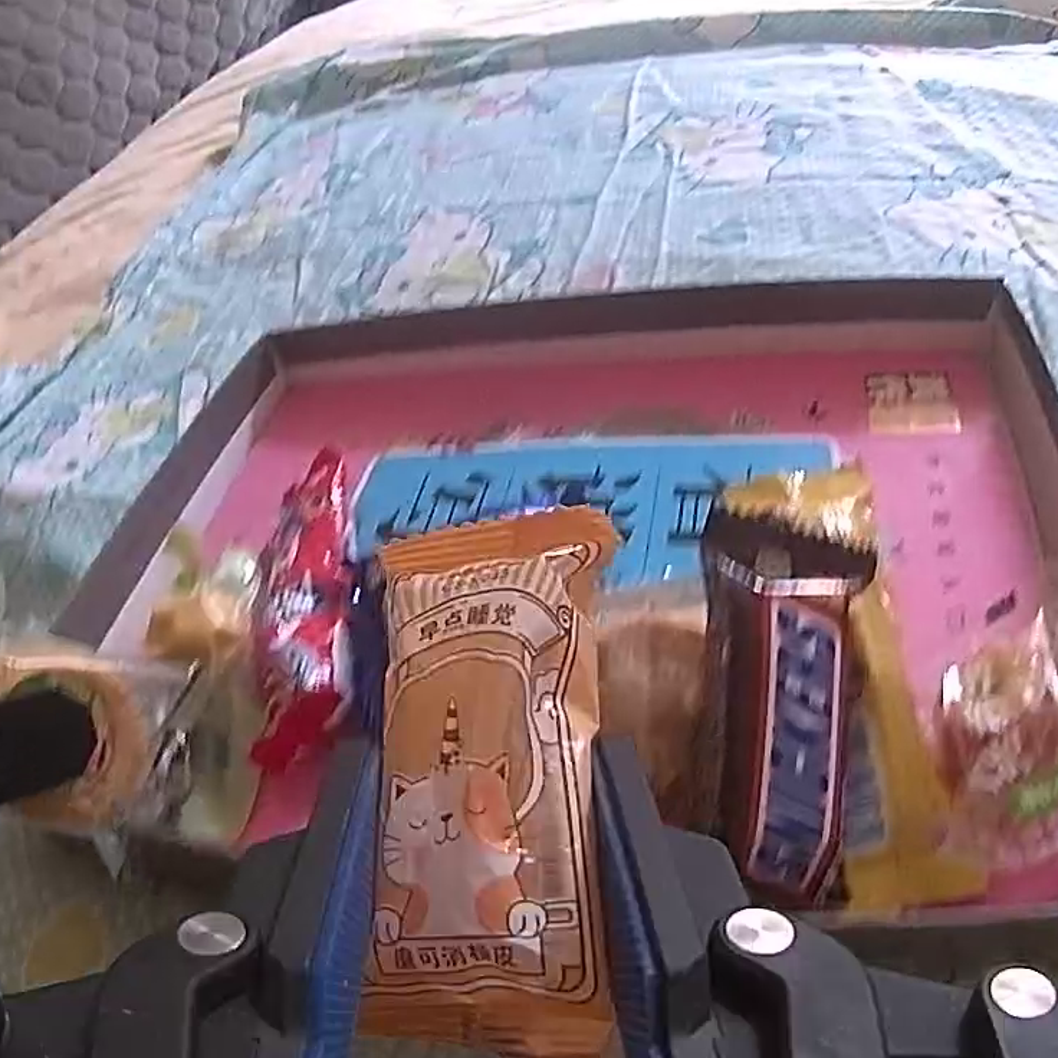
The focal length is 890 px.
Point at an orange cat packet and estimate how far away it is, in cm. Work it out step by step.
Pixel: (483, 766)
Edge pixels: (385, 781), (590, 783)
Apparent size = sqrt((590 - 385)^2 + (783 - 781)^2) = 205 px
Real size ≈ 2.6 cm
Depth = focal length * real size / apparent size = 890 * 2.6 / 205 = 11.3 cm
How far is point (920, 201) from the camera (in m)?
0.37
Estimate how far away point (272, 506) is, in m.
0.33
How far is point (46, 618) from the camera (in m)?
0.32
